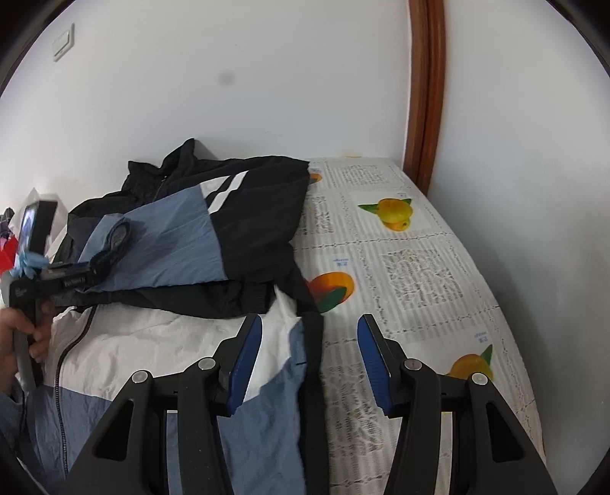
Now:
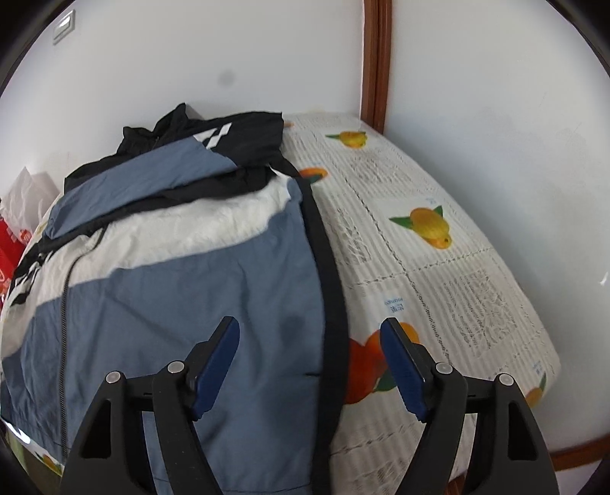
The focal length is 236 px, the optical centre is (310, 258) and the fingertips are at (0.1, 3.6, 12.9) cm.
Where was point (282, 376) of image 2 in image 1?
out of view
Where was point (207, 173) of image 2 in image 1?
[192, 280]
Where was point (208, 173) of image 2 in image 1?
[193, 280]
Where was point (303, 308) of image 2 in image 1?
out of view
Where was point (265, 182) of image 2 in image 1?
[265, 306]
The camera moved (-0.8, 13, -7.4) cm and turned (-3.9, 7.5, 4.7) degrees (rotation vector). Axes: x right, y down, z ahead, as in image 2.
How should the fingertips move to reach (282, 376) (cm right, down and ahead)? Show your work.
Match in image 1: out of view, so can't triangulate
Depth ~ 13.8 cm
Right of the camera ~ -1.8 cm
Down from the camera ~ 7.6 cm
Offset = (right, down, depth) - fingertips = (-1.8, 7.6, 13.8) - (0.1, 3.6, 12.9) = (-1.9, 4.0, 0.9) cm
Between the fingers? no
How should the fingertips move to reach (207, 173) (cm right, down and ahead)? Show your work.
Match in image 1: (192, 280)
Lens distortion: too large to triangulate
Depth ~ 27.4 cm
Right of the camera ~ -13.6 cm
Down from the camera ~ -11.2 cm
Offset = (right, down, depth) - fingertips = (-13.6, -11.2, 27.4) - (0.1, 3.6, 12.9) = (-13.7, -14.8, 14.5) cm
Between the fingers? no
